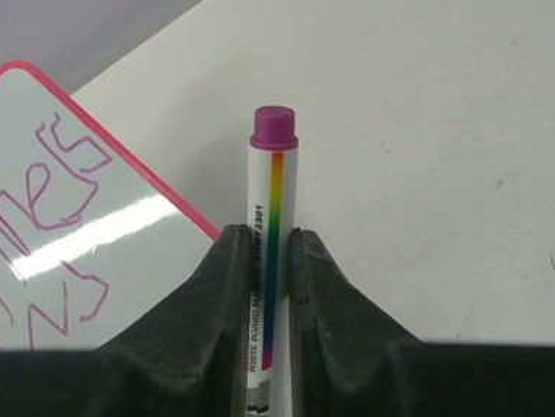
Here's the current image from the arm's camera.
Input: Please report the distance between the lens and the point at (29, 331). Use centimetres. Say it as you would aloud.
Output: forty-six centimetres
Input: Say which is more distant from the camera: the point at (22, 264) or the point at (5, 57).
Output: the point at (5, 57)
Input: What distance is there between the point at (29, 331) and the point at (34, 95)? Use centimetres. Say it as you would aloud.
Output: seventeen centimetres
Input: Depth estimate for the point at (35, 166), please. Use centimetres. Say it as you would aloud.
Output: forty-five centimetres
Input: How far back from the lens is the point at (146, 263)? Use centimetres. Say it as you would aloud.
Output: forty-three centimetres
